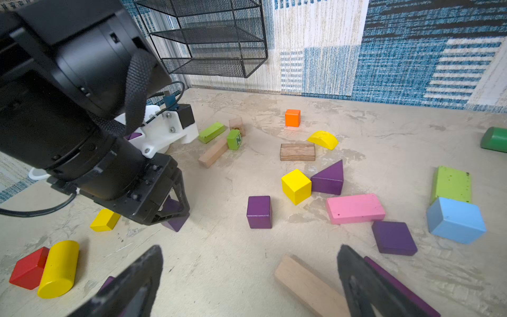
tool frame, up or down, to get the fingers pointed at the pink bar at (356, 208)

down

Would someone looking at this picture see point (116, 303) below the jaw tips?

yes

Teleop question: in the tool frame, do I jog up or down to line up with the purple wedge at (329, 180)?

down

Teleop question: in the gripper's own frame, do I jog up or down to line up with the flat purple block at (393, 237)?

down

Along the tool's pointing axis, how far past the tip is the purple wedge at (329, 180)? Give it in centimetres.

14.3 centimetres

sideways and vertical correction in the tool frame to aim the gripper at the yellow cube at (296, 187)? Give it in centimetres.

right: 6.0 centimetres and down: 5.4 centimetres

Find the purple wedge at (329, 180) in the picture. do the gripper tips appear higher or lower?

lower

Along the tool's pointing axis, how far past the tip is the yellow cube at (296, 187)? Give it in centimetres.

13.8 centimetres

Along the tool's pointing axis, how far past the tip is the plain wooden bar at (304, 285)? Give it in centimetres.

4.2 centimetres

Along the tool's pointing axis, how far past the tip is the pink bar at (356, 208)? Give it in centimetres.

11.0 centimetres

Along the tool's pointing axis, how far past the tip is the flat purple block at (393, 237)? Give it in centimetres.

7.4 centimetres

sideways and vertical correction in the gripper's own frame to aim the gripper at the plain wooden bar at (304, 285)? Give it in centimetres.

right: 5.2 centimetres and down: 9.6 centimetres

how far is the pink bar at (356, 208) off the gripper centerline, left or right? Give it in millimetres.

right: 130 millimetres

